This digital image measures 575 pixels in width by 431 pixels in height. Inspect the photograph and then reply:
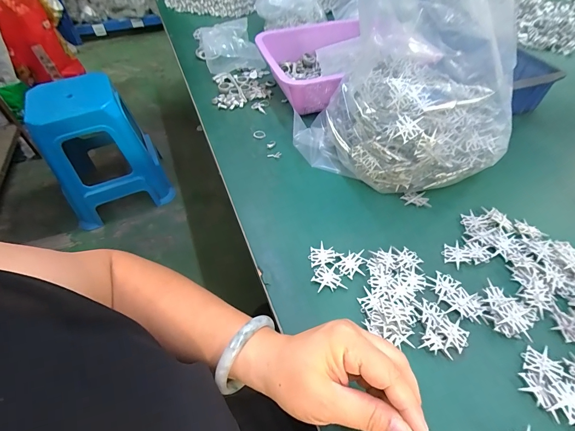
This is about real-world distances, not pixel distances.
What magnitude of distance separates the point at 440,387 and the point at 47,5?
2.75 meters

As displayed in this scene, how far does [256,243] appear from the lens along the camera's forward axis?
395 mm

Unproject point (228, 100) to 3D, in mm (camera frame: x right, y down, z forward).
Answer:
(-113, -220, 591)

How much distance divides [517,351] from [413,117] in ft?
0.90

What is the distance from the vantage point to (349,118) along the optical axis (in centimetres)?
45.1

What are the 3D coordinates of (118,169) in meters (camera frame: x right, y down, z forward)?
(-0.873, -0.236, 1.592)

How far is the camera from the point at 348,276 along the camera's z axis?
35.8 centimetres

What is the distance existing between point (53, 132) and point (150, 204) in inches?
17.93

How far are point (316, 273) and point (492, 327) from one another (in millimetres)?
187

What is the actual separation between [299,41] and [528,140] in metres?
0.48

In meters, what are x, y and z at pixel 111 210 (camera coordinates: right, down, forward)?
(-0.758, -0.020, 1.329)

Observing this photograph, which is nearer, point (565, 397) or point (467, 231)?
point (565, 397)

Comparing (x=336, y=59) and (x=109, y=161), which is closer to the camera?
(x=336, y=59)

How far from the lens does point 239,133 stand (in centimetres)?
53.2

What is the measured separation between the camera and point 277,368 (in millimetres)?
217

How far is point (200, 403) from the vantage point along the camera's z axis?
20.3 cm

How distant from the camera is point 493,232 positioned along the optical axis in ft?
1.26

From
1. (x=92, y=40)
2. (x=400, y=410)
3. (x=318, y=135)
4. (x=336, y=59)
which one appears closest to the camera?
(x=400, y=410)

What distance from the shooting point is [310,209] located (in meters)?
0.43

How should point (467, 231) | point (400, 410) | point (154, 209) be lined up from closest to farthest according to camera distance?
point (400, 410) < point (467, 231) < point (154, 209)

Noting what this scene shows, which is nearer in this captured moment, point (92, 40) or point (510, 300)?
point (510, 300)

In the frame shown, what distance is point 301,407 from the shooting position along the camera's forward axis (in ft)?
0.67

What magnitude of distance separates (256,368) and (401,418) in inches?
4.00
